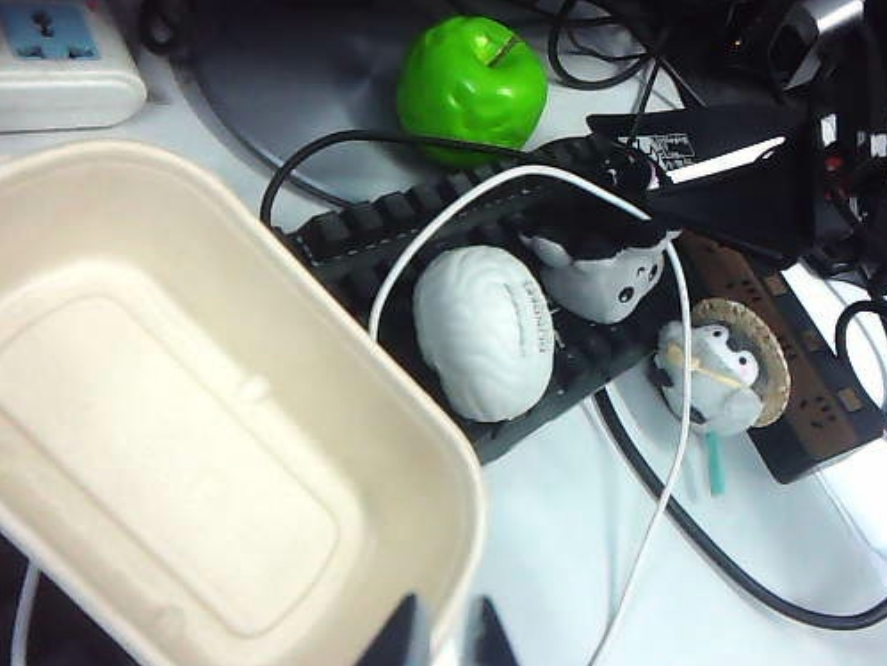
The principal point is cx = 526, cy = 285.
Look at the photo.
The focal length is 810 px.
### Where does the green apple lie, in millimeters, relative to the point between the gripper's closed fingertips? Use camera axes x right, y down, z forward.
(-18, -143, 322)

